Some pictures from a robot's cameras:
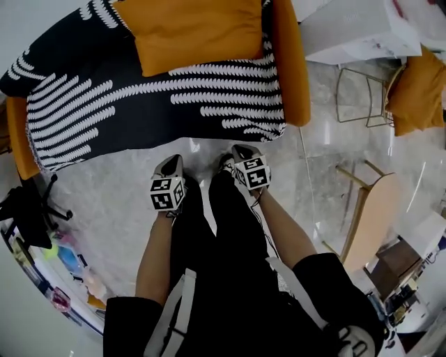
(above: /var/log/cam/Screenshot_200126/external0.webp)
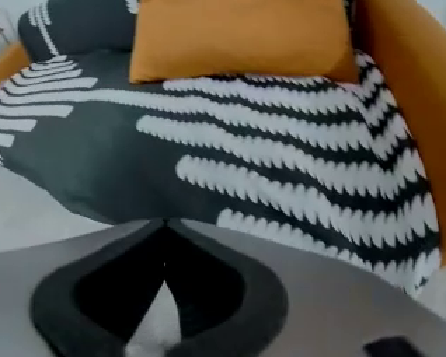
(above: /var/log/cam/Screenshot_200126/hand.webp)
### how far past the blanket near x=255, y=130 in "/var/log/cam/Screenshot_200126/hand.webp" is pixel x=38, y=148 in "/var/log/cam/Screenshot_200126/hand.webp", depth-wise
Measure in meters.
roughly 0.087 metres

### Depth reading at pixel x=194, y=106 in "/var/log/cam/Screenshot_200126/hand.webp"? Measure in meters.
roughly 0.386 metres

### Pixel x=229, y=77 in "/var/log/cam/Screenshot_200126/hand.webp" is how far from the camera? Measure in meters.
roughly 0.415 metres

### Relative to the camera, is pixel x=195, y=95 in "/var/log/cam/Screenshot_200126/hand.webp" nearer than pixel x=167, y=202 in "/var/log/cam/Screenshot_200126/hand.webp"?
no

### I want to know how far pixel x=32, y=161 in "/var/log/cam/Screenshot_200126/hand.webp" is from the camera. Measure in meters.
roughly 0.431 metres

